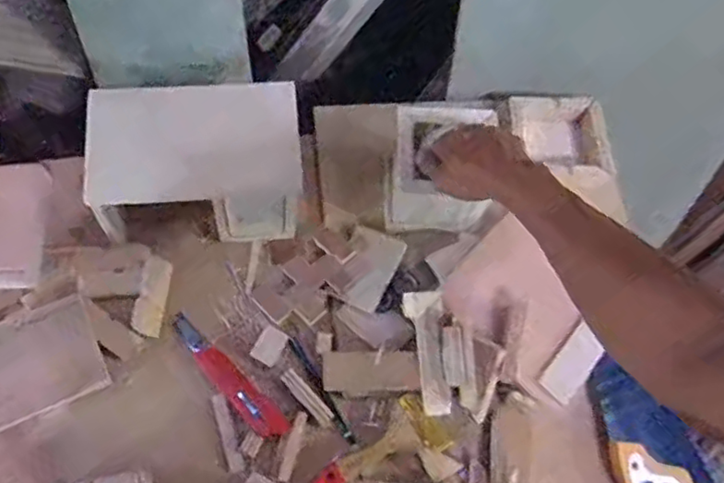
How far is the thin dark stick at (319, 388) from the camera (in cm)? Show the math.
Edges: (294, 337), (349, 442)
True size across the line of sight ≈ 13.3 cm
Size in the image = √((349 - 294)² + (442 - 337)²) = 119 px
Focal length ≈ 610 px
Depth = focal length · true size / size in the image = 610 · 13.3 / 119 = 68.2 cm
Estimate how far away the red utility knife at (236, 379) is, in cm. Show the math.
Edges: (172, 322), (284, 434)
True size across the line of sight ≈ 17.4 cm
Size in the image = √((284 - 172)² + (434 - 322)²) = 158 px
Depth = focal length · true size / size in the image = 610 · 17.4 / 158 = 67.2 cm
